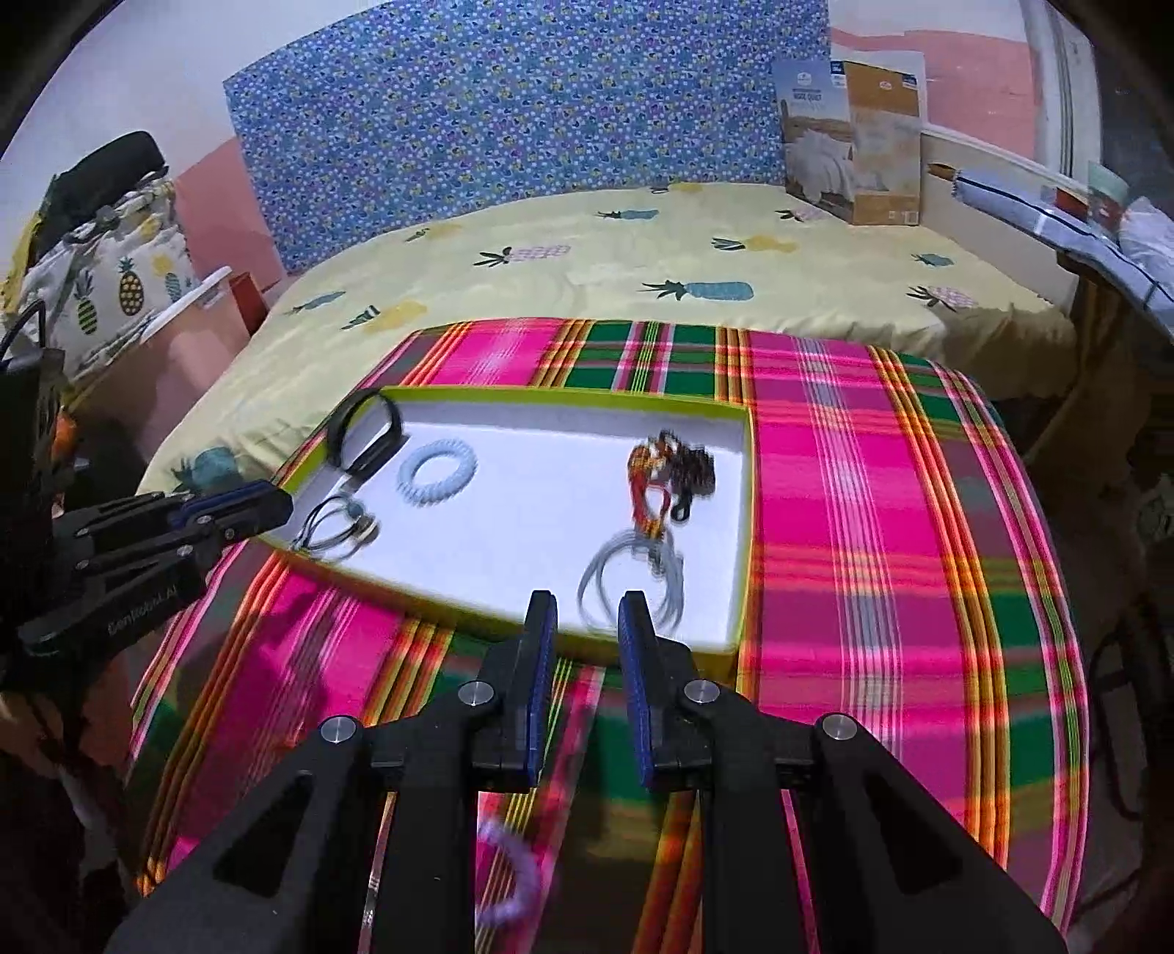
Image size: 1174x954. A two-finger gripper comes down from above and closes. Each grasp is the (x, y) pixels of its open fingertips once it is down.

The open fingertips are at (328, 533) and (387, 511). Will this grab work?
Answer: Yes

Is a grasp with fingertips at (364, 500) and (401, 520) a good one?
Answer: No

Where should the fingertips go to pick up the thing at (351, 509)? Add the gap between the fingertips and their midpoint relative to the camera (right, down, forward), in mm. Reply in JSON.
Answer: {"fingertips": [[345, 517], [381, 536]], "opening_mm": 40, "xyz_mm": [-138, 21, 257]}

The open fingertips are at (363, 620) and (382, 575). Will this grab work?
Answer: Yes

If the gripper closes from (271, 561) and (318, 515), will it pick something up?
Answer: No

